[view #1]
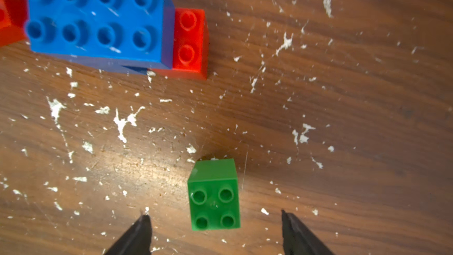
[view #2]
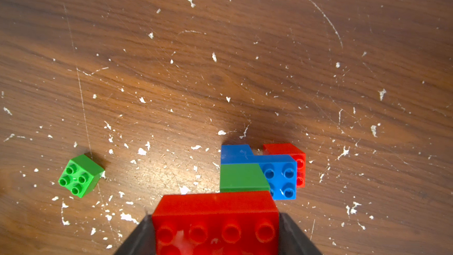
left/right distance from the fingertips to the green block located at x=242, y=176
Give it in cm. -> right: 2.1 centimeters
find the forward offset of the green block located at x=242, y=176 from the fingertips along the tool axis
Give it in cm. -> 3.2 centimeters
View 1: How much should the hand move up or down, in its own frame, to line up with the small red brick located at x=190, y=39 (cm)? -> up: 8.5 centimeters
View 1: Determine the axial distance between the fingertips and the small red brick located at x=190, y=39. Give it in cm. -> 4.5 centimeters
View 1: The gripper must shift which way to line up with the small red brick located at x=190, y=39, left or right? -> left
